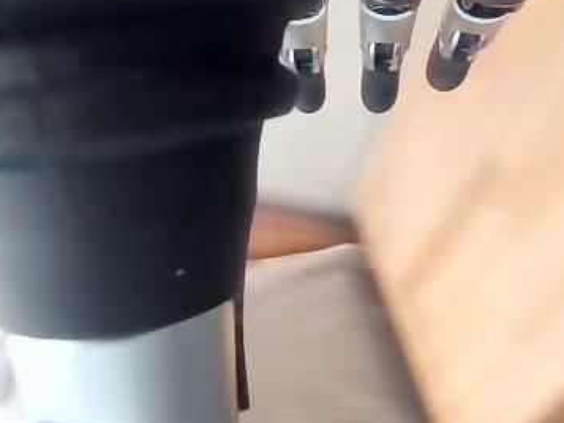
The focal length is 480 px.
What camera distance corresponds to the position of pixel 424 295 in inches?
20.58

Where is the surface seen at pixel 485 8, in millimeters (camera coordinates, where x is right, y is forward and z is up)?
(53, 121, 53)

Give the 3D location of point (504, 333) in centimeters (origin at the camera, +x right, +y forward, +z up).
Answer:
(20.2, 41.6, -11.1)

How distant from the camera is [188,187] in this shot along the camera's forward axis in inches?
2.57

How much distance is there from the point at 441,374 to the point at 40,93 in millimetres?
495

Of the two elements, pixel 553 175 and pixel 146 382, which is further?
pixel 553 175

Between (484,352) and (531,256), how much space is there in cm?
10.3

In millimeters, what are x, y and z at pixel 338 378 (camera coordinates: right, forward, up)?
(69, 572, -203)

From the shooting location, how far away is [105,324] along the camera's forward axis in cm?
7.0

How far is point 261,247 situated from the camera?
0.726 meters

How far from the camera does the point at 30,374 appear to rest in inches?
2.99

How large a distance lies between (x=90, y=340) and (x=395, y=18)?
0.121 metres

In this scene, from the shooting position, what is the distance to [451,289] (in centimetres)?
48.7

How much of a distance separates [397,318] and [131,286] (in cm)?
50.6

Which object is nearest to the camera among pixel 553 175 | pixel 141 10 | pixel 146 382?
pixel 141 10

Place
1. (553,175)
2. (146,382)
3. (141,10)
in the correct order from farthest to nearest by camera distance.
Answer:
(553,175), (146,382), (141,10)

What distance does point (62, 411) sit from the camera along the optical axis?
7.6 centimetres

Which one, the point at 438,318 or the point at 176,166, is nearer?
the point at 176,166

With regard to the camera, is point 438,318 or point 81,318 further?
point 438,318

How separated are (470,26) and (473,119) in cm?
37.4

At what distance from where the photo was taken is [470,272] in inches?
18.31

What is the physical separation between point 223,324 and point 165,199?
0.026 meters

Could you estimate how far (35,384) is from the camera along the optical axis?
0.076 meters
